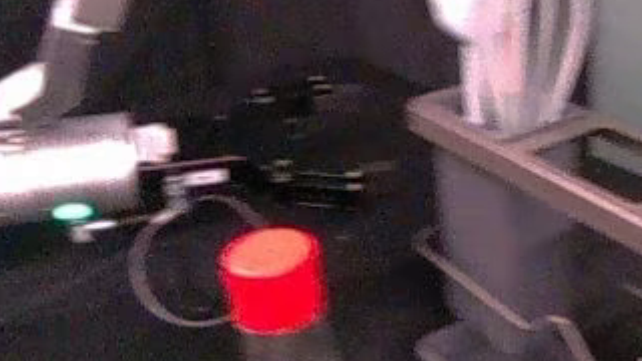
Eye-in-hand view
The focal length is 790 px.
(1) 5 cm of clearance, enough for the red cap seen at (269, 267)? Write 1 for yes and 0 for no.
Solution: 1
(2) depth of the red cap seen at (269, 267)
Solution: About 24.6 cm.
